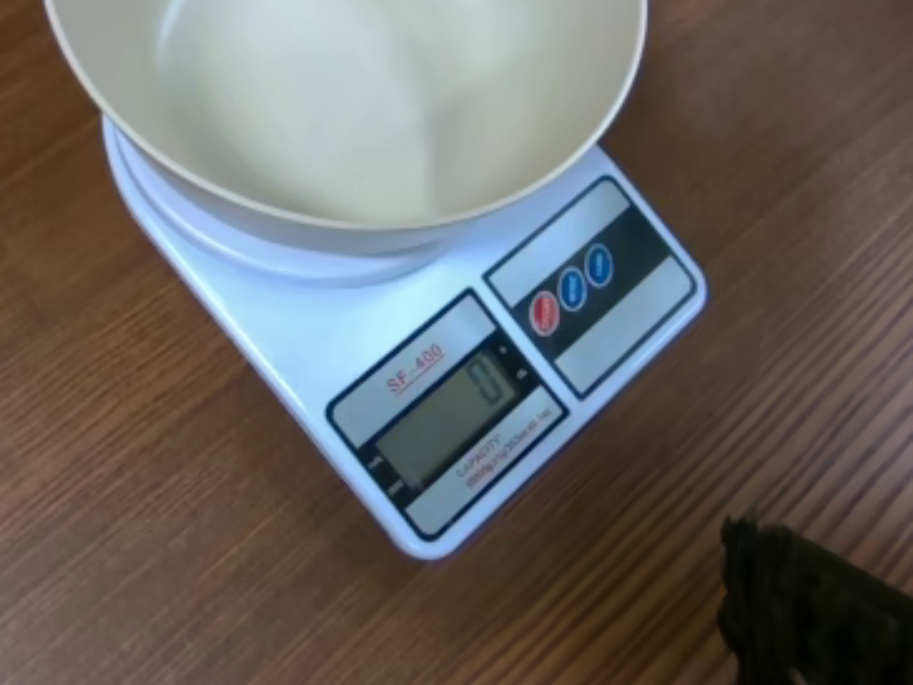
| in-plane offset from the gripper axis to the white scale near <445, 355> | Right: 0.029 metres, down: 0.075 metres. |
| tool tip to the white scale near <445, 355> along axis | 0.164 metres. |
